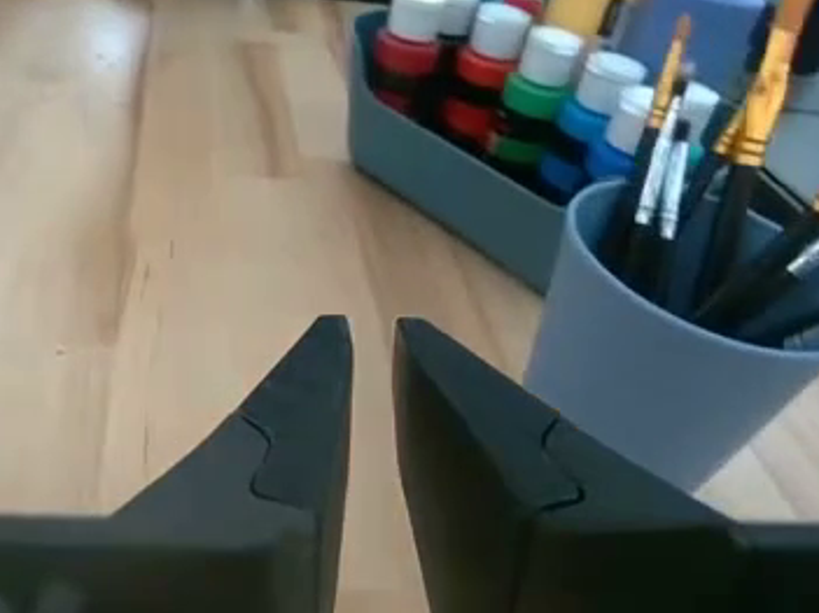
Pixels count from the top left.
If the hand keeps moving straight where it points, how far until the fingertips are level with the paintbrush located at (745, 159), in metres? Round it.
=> ~0.12 m
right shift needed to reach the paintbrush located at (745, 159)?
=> yes
